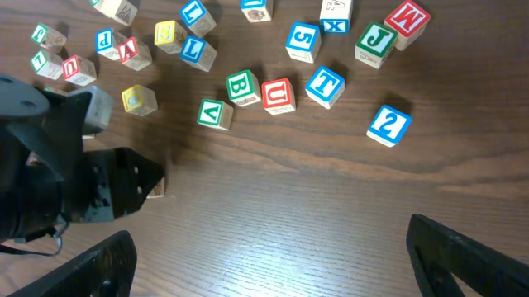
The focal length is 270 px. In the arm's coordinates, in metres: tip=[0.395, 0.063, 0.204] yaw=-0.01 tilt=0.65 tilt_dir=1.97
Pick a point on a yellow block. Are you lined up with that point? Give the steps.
Yellow block: at (166, 27)
Where the gripper would land if it went straight down: (317, 208)
Gap right in the image ≈ -0.182 m
Gap up in the image ≈ 0.226 m
Image right, in the arm's axes = (cos(yaw), sin(yaw)) = (cos(-0.01), sin(-0.01)) = (1.000, -0.010)
Image up, in the arm's axes = (-sin(yaw), cos(yaw)) = (0.010, 1.000)
Move = gap right × image right + gap up × image up = -0.182 × (1.000, -0.010) + 0.226 × (0.010, 1.000) = (-0.180, 0.228) m
Target = tip + move = (0.395, 0.063) + (-0.180, 0.228) = (0.215, 0.291) m
Length of the move = √((-0.180)² + 0.228²) = 0.290 m
Lined up (within 0.02 m)? 0.290 ≥ 0.02, so no
